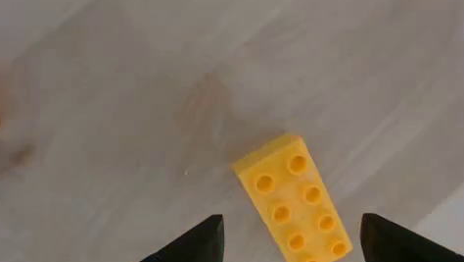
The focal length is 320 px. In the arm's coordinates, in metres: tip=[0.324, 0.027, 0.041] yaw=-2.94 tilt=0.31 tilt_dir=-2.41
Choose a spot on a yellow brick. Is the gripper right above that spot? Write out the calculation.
Yellow brick: pixel (295, 206)
Where the gripper would land: (268, 205)
Offset right in the picture ≈ 0.013 m
Offset up in the picture ≈ -0.002 m
Picture right, in the arm's axes = (cos(yaw), sin(yaw)) = (cos(-2.94), sin(-2.94)) = (-0.980, -0.200)
Picture up, in the arm's axes = (-sin(yaw), cos(yaw)) = (0.200, -0.980)
Move = offset right · picture right + offset up · picture up = 0.013 · (-0.980, -0.200) + (-0.002) · (0.200, -0.980) = (-0.013, -0.001) m
New position = tip + move = (0.324, 0.027) + (-0.013, -0.001) = (0.311, 0.026) m
Distance to move = √((-0.013)² + (-0.001)²) = 0.013 m
Lined up (within 0.02 m)? 0.013 < 0.02, so yes
